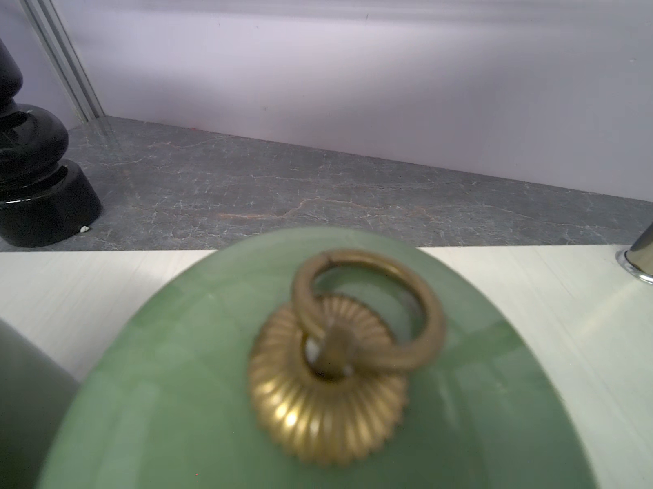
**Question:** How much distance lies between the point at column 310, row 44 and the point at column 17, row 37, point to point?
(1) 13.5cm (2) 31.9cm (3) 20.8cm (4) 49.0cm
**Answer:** 4

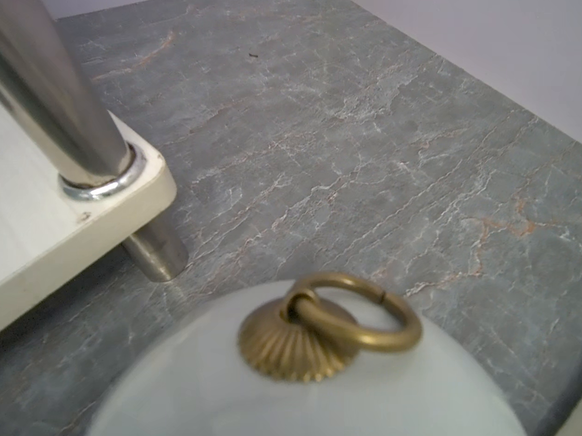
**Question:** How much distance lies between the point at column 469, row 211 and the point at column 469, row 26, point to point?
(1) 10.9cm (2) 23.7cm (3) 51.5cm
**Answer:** 2

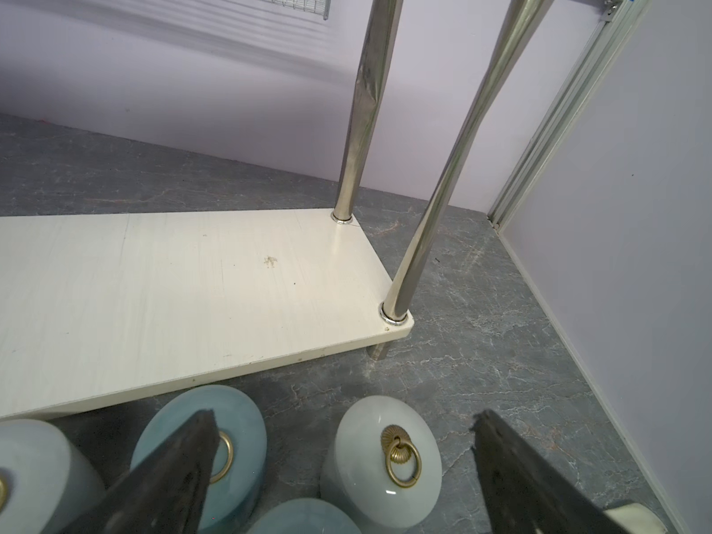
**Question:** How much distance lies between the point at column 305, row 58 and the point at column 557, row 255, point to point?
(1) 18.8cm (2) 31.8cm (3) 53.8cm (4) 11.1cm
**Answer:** 3

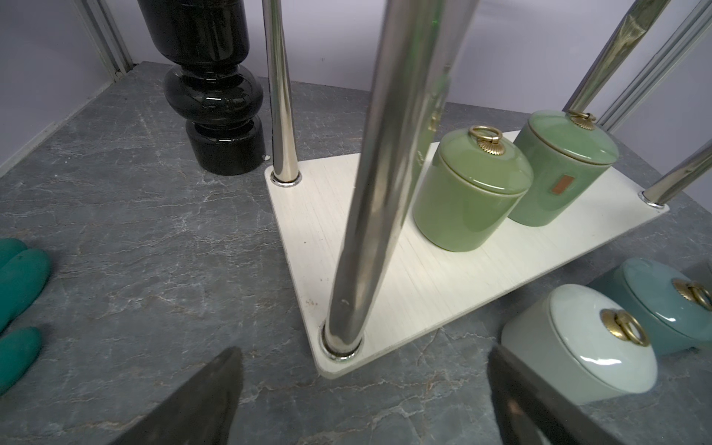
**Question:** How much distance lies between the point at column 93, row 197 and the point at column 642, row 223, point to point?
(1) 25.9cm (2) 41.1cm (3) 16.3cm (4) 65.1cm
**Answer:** 4

